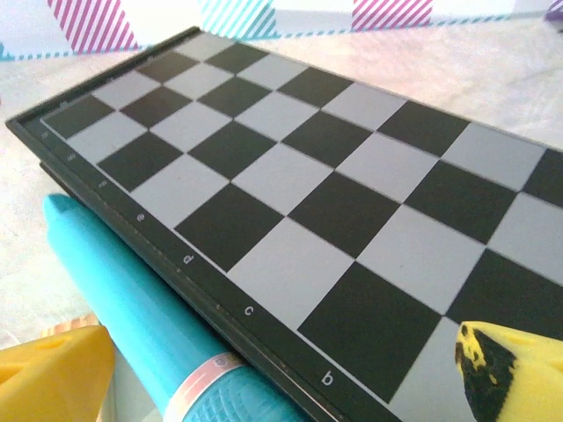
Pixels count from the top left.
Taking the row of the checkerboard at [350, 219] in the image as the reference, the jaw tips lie below it.
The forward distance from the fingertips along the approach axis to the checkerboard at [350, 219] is 77 millimetres.
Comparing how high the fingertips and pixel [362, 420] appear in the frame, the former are higher.
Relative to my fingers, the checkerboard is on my right.
